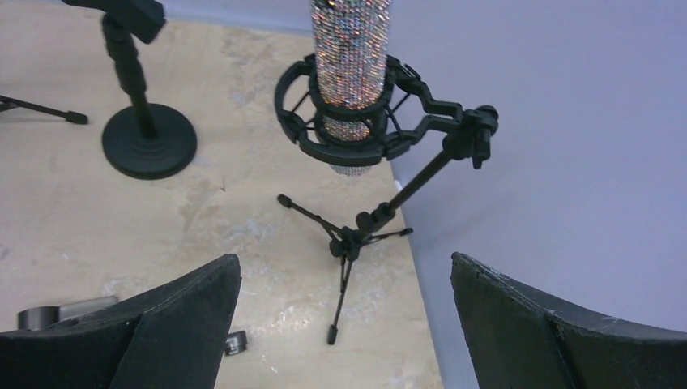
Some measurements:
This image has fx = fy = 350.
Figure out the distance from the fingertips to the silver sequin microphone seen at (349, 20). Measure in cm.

10.9 centimeters

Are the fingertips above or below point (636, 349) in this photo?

above

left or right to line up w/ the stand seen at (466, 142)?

right

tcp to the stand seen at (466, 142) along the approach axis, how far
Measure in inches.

3.7 inches

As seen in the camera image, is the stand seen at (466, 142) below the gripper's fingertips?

no

